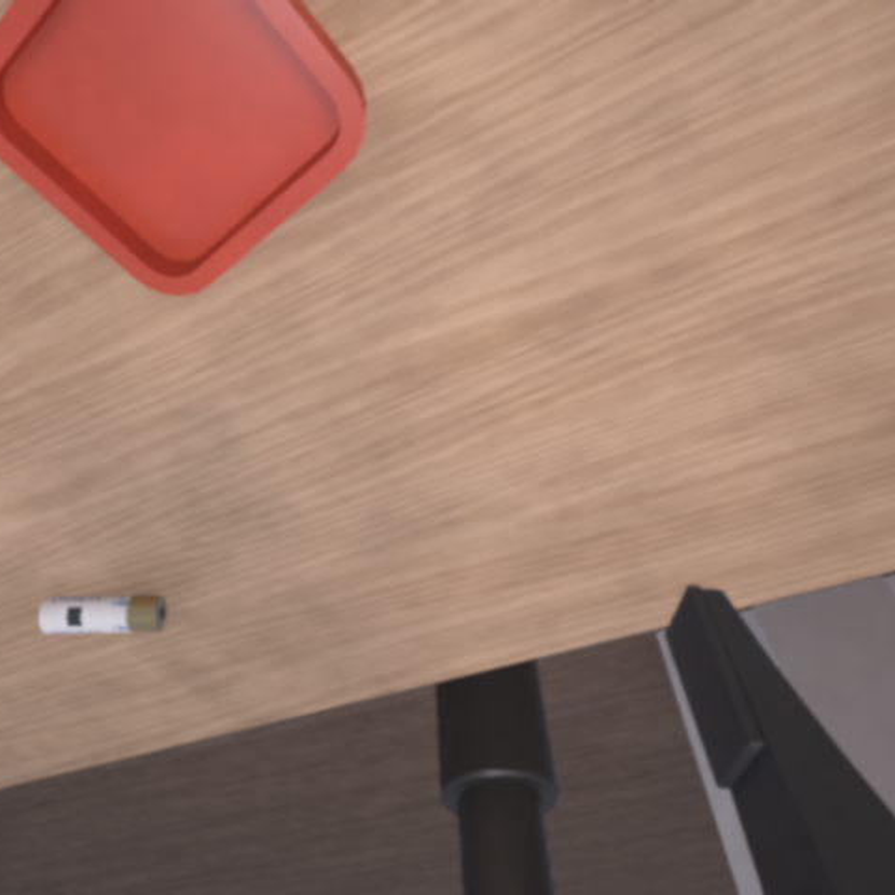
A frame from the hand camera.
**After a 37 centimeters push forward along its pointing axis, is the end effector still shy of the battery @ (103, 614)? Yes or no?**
no

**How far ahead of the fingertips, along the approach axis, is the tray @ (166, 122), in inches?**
8.2 inches

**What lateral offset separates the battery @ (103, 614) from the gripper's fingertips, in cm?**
left: 14.2 centimeters

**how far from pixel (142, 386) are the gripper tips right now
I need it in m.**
0.260 meters

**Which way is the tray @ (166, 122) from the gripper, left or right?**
left

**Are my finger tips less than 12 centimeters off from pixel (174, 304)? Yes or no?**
no

